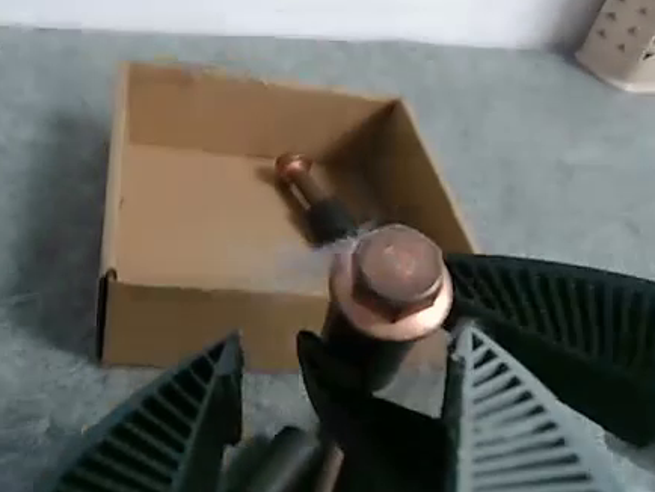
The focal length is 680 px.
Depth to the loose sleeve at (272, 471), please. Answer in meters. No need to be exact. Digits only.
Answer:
0.23
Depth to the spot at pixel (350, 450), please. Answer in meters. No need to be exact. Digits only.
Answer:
0.12
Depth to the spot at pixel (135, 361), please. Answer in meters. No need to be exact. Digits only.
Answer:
0.25
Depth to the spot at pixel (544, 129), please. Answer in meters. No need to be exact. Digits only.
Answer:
0.50
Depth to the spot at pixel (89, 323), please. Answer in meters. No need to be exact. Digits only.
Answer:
0.26
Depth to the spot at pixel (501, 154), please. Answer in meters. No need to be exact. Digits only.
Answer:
0.45
